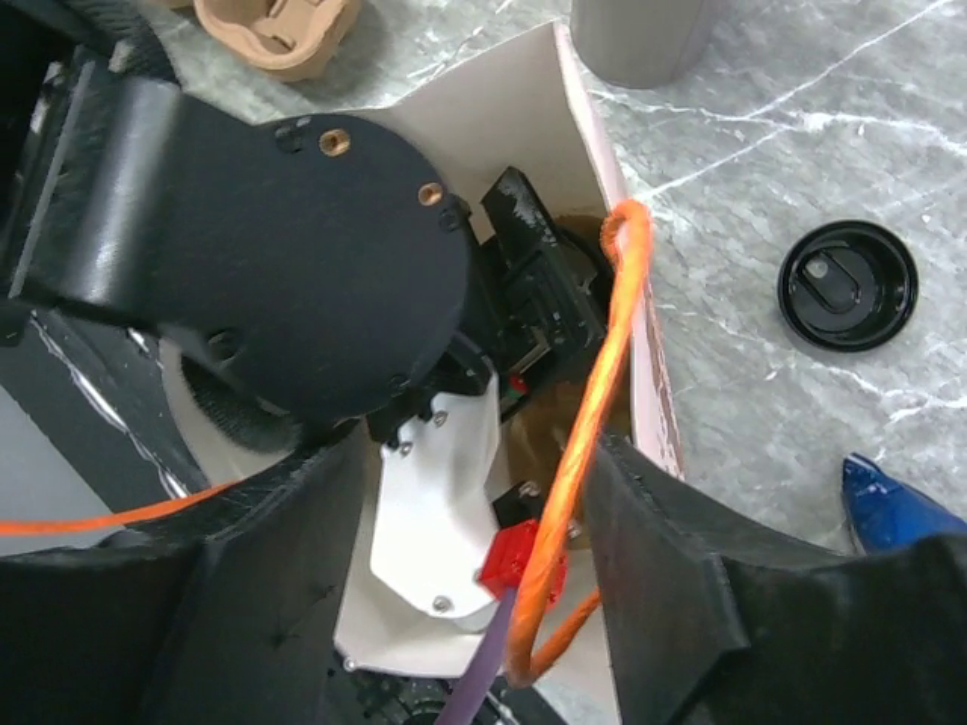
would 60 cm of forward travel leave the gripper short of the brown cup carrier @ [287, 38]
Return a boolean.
False
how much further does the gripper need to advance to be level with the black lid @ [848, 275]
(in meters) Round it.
0.23 m.
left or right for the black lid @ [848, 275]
Right.
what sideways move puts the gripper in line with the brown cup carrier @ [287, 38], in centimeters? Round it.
Left 15 cm.
